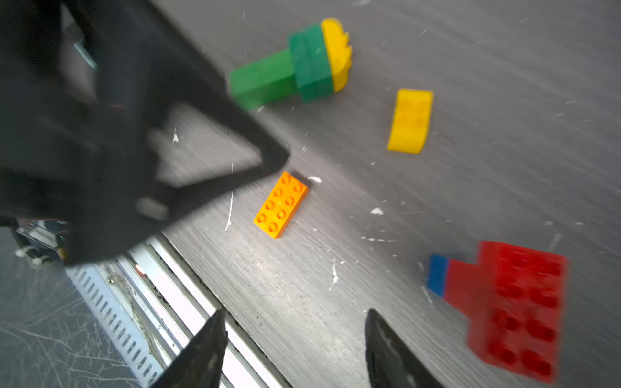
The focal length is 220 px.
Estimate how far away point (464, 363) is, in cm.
19.5
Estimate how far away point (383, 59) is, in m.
0.245
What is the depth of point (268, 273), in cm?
24.6
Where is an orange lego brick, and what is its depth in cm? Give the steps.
Pixel: (281, 205)
Edges: (264, 231), (297, 179)
Size in pixels = √((297 - 264)² + (231 - 179)²) = 62 px
Real size ≈ 6.2 cm
Distance from the camera = focal length × real size / size in pixels = 220 × 6.2 / 62 = 22.0 cm
